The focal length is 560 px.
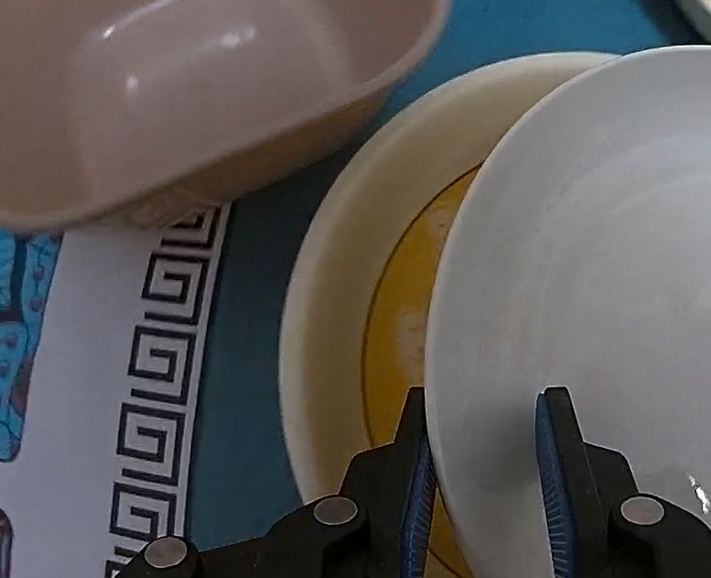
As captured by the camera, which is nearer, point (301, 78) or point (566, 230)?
point (566, 230)

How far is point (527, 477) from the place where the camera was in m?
0.113

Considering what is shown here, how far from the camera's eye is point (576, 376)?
0.125 m

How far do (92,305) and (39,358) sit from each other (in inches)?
1.31

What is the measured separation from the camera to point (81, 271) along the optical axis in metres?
0.215

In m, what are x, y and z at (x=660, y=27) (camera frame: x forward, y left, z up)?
(0.248, -0.158, 0.144)

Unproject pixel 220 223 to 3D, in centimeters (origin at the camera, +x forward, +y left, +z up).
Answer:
(21.9, 5.5, 2.5)

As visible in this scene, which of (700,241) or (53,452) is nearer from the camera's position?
(700,241)

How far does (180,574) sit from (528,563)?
0.069m

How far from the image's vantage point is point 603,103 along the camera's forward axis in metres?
0.122

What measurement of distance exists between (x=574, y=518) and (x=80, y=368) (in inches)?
7.57

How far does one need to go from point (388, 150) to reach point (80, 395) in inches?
5.90

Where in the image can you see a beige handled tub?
[197, 32]

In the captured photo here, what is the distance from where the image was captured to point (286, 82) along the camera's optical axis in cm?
23.5

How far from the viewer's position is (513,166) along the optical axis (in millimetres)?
117

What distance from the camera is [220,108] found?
233 millimetres

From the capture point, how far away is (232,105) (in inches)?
9.18

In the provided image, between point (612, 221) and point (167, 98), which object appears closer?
point (612, 221)

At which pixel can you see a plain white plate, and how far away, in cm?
(709, 298), 12.7 cm
